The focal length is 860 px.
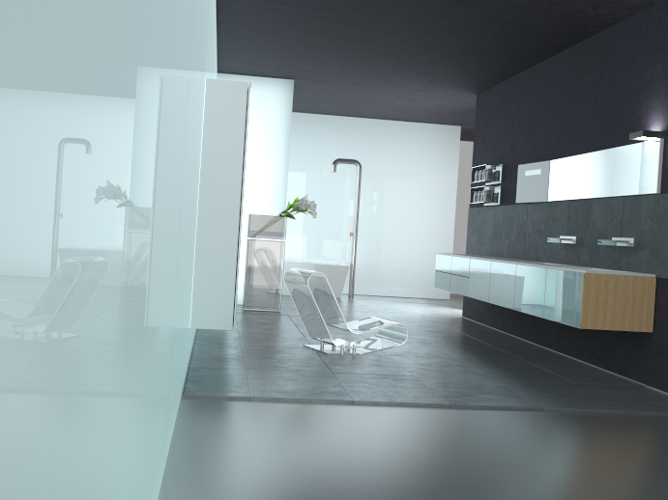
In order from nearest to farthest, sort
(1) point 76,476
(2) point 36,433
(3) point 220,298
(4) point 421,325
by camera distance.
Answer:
(2) point 36,433
(1) point 76,476
(3) point 220,298
(4) point 421,325

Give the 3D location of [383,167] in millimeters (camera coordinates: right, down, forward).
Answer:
(1052, -1763, 18244)

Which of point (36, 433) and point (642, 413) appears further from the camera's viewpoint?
point (642, 413)

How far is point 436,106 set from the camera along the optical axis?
16067 millimetres

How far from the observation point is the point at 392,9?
9.39 m

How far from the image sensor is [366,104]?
16.4 m

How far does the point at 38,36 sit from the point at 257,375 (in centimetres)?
673

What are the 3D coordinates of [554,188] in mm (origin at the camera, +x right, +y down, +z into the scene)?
(2779, -774, 10777)

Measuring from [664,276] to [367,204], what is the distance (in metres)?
10.5

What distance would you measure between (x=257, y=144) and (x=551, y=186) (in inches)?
205

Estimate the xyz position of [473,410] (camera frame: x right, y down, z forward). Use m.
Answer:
(1.08, 1.24, 6.62)

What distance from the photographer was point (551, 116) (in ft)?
36.5

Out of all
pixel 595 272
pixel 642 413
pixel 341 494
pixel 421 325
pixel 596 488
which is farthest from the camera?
pixel 421 325

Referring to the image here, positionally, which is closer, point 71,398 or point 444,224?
point 71,398

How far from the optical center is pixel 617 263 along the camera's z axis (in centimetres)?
900

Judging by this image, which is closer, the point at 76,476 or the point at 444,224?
the point at 76,476

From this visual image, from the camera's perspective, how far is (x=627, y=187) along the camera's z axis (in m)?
8.82

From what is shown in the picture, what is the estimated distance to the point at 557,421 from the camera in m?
6.42

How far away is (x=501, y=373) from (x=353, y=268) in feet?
29.7

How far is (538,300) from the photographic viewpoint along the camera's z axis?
9186mm

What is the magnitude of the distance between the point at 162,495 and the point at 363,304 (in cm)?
1185

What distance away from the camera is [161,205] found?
2993mm

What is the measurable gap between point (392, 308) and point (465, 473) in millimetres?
10600
